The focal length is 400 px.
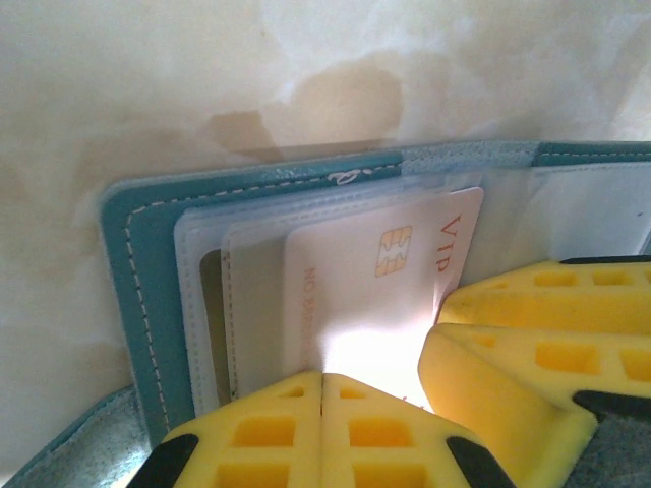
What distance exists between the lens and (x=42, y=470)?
73 millimetres

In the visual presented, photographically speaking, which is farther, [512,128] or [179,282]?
[512,128]

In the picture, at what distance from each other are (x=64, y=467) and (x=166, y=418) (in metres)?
0.020

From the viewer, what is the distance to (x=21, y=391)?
0.067m

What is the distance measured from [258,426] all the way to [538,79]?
0.340ft

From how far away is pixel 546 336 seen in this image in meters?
0.079

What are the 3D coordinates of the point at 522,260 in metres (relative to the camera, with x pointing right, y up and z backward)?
(0.060, -0.004, -0.117)

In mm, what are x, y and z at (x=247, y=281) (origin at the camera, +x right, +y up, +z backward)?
(-13, -6, -72)

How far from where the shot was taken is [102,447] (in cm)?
7.7

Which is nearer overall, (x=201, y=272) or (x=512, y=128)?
(x=201, y=272)

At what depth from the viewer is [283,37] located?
0.063 metres

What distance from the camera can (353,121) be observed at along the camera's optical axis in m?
0.077

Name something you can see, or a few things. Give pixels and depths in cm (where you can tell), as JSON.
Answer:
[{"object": "clear sleeve", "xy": [255, 264]}, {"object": "darker strip", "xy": [212, 316], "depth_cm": 7.2}, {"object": "card holder", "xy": [137, 276], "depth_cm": 6.5}, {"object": "pale card", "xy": [376, 295], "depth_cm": 9.2}]

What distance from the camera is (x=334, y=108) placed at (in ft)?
0.241

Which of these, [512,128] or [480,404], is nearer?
[480,404]

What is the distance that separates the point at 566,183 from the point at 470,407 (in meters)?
0.070

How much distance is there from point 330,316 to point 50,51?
0.065m

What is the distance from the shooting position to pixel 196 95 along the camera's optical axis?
0.060 meters
